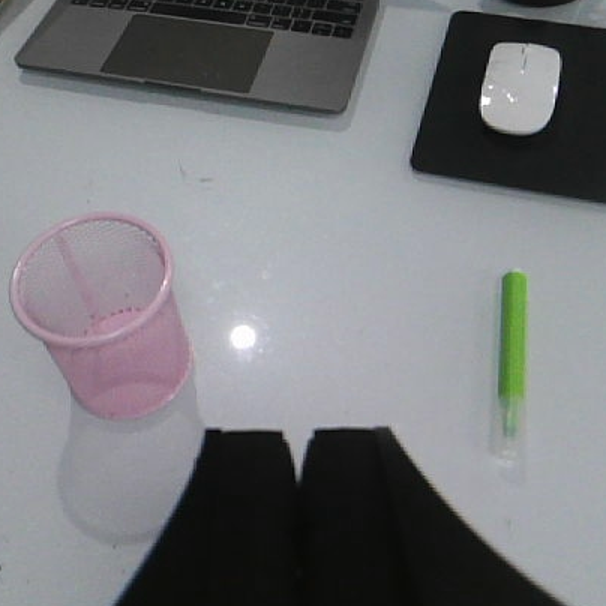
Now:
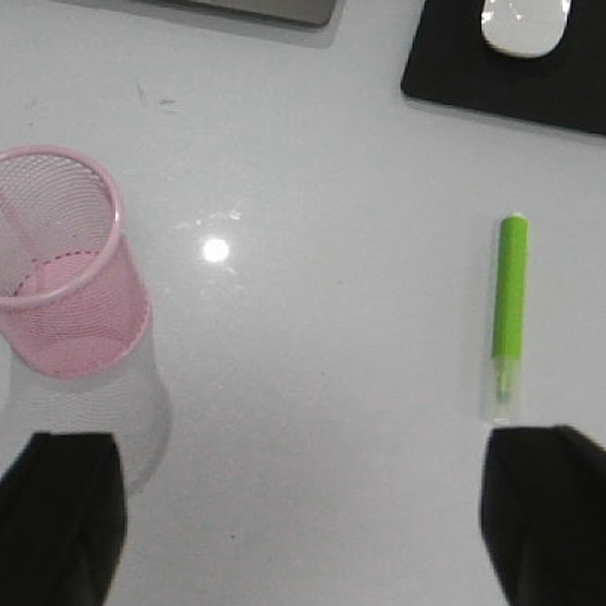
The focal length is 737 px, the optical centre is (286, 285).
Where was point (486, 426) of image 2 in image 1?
[495, 459]
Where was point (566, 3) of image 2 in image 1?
[554, 87]
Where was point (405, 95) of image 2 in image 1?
[415, 169]
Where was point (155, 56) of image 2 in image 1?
[194, 141]
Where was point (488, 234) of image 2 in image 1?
[491, 289]
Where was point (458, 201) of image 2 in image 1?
[464, 260]
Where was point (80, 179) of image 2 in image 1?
[136, 242]
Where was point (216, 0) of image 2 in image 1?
[248, 93]
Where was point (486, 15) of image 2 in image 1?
[484, 100]
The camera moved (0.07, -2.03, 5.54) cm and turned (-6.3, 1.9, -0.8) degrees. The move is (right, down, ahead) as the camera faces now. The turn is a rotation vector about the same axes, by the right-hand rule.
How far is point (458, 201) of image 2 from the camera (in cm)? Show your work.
Match in image 1: (464, 260)
Lens distortion: small
Corrected for the turn = (464, 260) rotated by (6.3, -1.9, 0.8) degrees = (441, 181)
Parallax in y = 181 - 201 = -20 px
Pixels from centre = 181 - 285 = -104 px
Depth = (focal length * move down - pixels from centre * move ahead) / parallax = (737 * (-2.03) - (-104) * 5.54) / (-20) = (-1496.11 - (-576.16)) / (-20) = -919.95 / (-20) = 46.0 cm
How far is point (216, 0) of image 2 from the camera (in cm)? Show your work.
Match in image 1: (248, 93)
Lens distortion: small
Corrected for the turn = (248, 93) rotated by (6.3, -1.9, 0.8) degrees = (225, 2)
Parallax in x = 225 - 216 = 9 px, too small to triangulate
Depth by eye: about 54.0 cm
